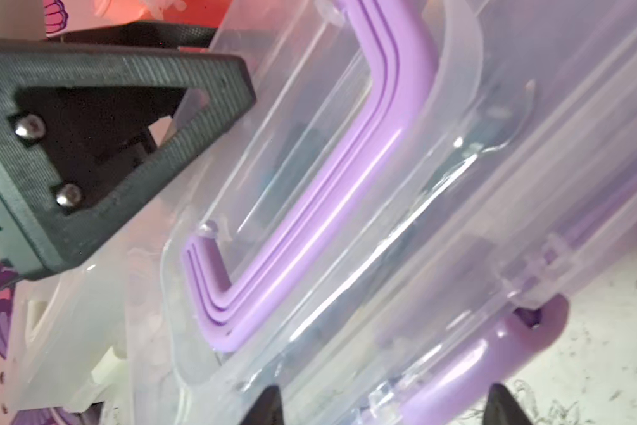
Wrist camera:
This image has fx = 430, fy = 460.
required lateral move for the purple latch at (238, 305) ... Left.
forward TCP travel left to the purple latch at (238, 305) ... 38 mm.
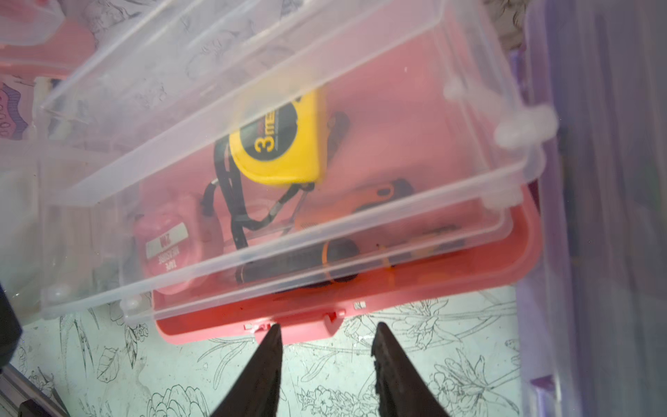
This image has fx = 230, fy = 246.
required lateral move for the pink handle at (302, 330) ... Left.
forward TCP travel left to the pink handle at (302, 330) ... 30 mm.
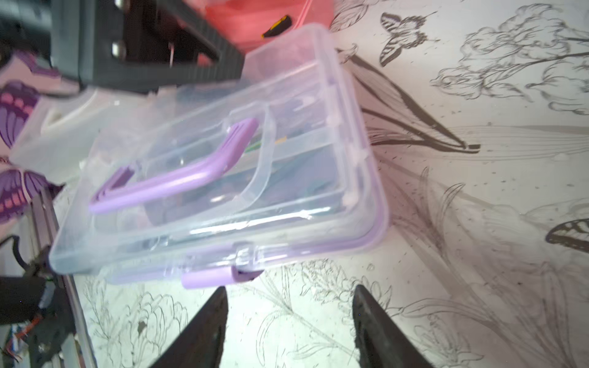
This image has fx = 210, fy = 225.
required lateral move for the purple latch at (115, 196) ... Left.
forward TCP travel left to the purple latch at (115, 196) ... 54 mm.
